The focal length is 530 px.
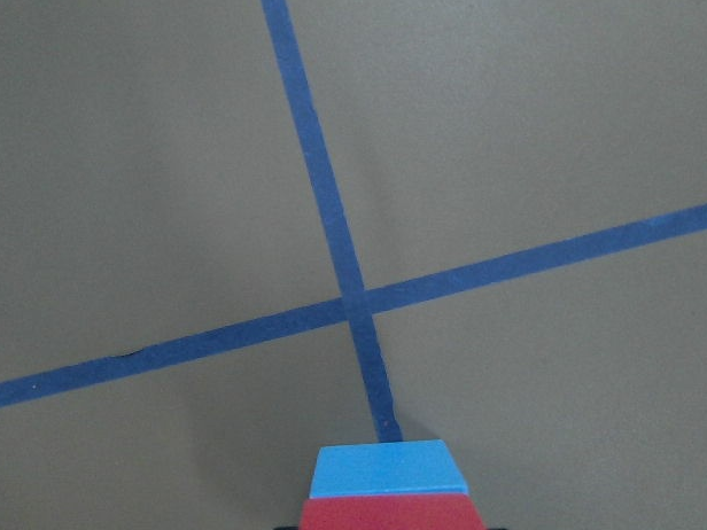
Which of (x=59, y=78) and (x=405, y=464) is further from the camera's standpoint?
(x=59, y=78)

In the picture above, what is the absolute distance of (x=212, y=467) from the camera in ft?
0.711

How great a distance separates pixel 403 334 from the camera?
0.216 metres

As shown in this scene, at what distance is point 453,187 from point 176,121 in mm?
117

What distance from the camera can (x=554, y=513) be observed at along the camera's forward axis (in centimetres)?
21.3

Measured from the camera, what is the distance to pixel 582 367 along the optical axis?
0.701 ft

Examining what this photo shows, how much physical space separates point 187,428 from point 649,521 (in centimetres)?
18.9

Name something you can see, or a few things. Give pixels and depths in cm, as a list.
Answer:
- blue tape lines (351, 299): 21.7 cm

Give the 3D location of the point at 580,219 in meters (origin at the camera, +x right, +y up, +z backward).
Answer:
(0.091, 0.018, -0.215)

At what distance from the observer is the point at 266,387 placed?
217 millimetres

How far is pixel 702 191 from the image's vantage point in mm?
214

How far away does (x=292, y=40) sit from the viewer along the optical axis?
0.219 meters

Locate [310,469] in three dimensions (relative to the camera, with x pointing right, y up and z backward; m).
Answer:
(-0.017, -0.083, -0.216)

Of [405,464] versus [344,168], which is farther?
[344,168]

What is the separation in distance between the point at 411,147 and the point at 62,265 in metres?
0.152

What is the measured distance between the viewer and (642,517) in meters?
0.212

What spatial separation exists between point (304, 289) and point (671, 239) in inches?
5.88
